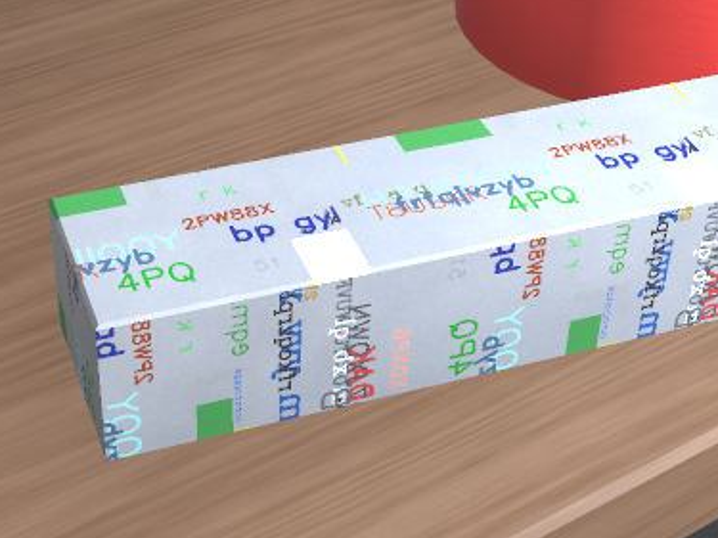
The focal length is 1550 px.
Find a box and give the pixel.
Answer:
[452, 253]

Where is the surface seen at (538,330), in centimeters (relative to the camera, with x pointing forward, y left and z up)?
(32.8, -3.8, -1.3)

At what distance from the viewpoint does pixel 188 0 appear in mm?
454

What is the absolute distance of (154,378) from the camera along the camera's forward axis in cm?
29.6

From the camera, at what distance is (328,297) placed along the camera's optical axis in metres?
0.30

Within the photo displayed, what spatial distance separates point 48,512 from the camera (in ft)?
0.97

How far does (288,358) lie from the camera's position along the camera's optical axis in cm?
30.6

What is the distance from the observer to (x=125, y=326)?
0.938ft

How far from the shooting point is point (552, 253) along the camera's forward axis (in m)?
0.32

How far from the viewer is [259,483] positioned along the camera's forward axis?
0.30 meters
